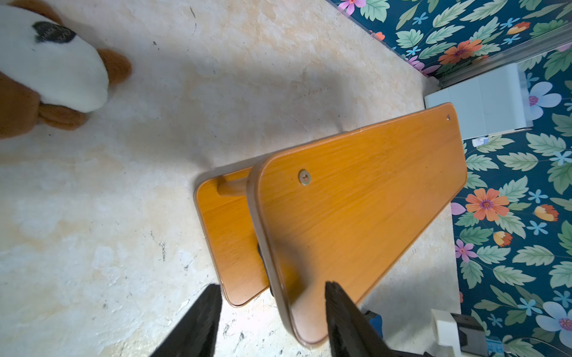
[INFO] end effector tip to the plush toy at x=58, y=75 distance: 20 centimeters.
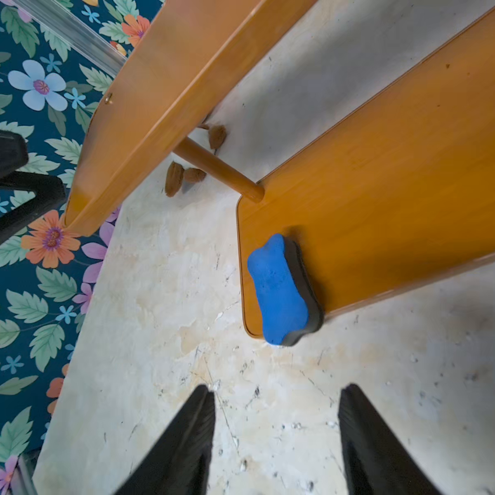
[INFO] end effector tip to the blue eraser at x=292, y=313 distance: 8 centimeters.
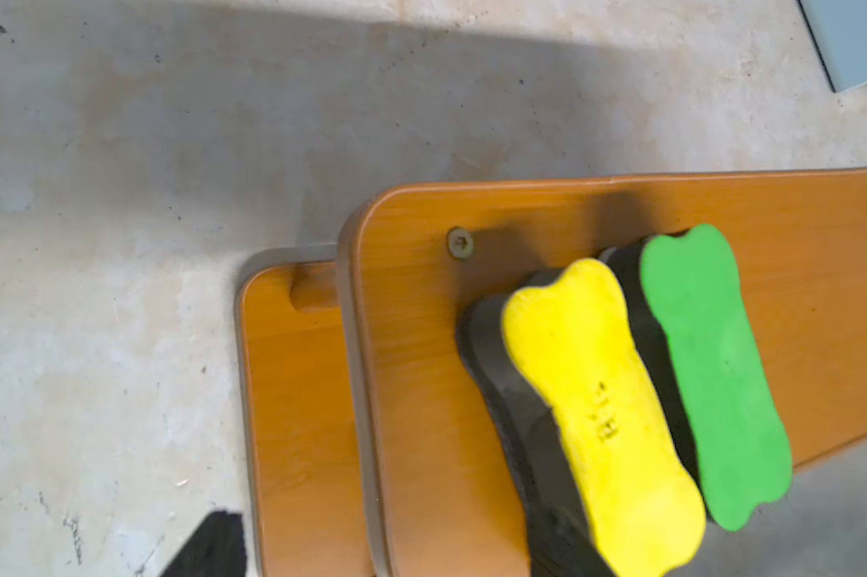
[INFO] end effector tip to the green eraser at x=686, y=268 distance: 11 centimeters.
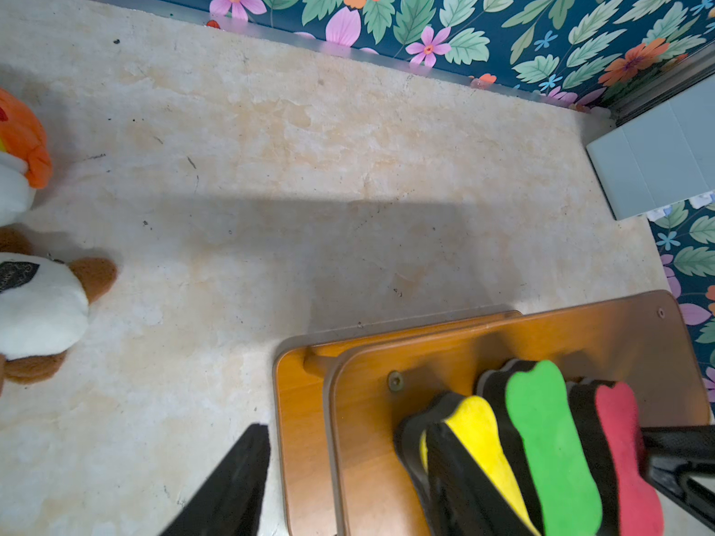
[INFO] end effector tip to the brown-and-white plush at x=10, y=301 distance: 21 centimeters.
